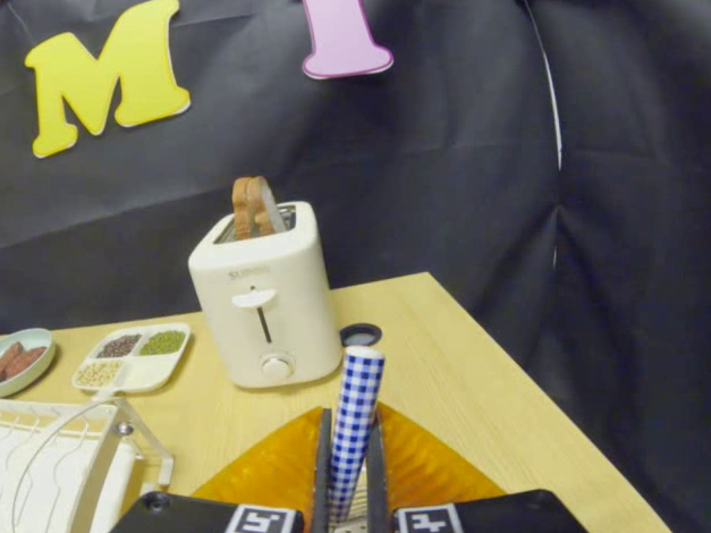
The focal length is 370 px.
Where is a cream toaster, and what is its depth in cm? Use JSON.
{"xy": [262, 284], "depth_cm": 30.8}
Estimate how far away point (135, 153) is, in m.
0.539
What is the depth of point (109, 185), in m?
0.541
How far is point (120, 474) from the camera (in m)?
0.217
